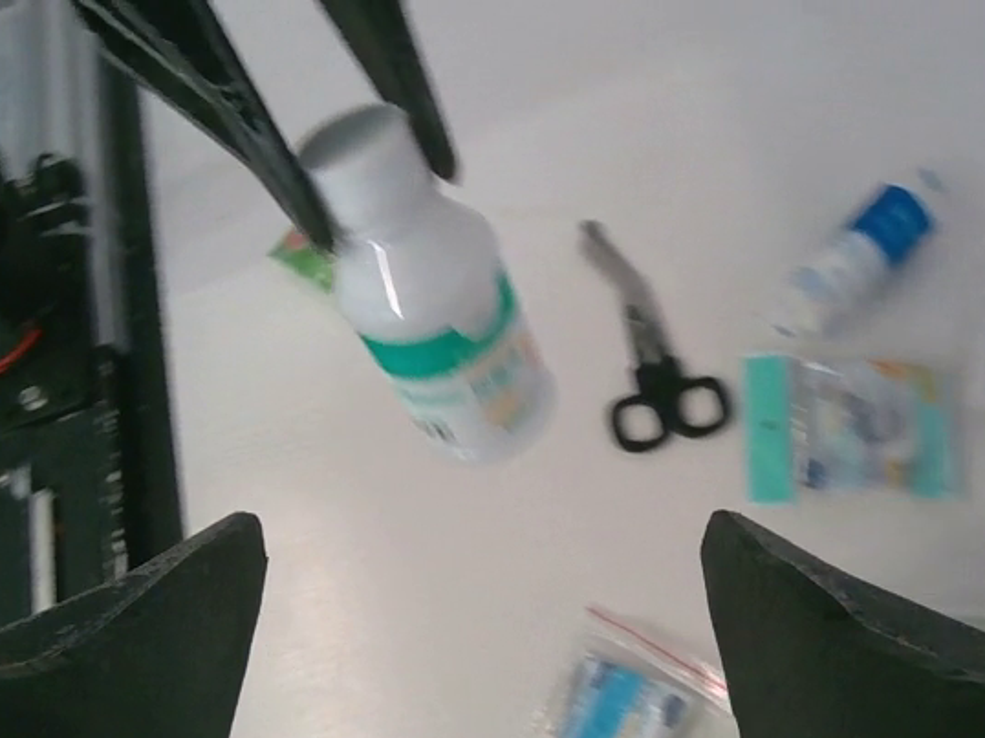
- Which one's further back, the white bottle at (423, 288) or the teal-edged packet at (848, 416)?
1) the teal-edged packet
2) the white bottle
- 1) the teal-edged packet
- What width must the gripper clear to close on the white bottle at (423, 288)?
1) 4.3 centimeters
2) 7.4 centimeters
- 1) 4.3 centimeters
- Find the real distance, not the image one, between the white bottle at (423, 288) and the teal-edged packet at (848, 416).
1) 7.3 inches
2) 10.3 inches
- 2) 10.3 inches
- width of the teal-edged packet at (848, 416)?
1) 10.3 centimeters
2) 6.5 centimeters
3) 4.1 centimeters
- 2) 6.5 centimeters
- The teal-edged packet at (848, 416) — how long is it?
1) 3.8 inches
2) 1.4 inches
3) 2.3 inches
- 1) 3.8 inches
